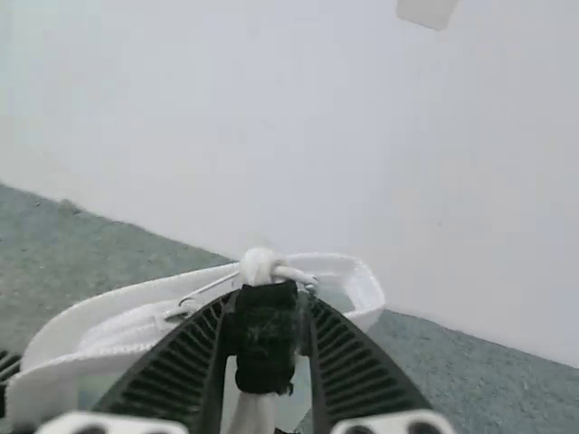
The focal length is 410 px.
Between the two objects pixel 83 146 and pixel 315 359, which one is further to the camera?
pixel 83 146

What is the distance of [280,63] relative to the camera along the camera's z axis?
18.27 inches

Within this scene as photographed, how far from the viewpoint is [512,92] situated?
390 millimetres

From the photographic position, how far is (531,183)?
0.412 meters

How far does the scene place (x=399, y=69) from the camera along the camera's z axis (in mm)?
418

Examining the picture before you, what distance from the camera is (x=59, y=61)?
1.713 ft

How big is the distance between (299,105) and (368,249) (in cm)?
18.8

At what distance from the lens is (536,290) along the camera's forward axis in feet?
1.467

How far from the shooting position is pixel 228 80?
1.590 feet

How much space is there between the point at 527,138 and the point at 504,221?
8.8 cm

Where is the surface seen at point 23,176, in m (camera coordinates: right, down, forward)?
(-0.392, -0.058, 0.585)

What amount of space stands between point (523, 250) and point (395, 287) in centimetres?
14.5

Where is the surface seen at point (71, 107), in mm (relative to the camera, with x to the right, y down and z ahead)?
(-298, -145, 538)

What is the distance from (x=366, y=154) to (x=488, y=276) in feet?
0.633

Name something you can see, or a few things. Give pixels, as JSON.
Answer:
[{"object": "white zip pull cord", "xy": [261, 266]}]

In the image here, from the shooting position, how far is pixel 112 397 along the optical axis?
0.083 meters

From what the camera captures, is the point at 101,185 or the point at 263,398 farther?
the point at 101,185

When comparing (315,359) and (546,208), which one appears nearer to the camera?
(315,359)
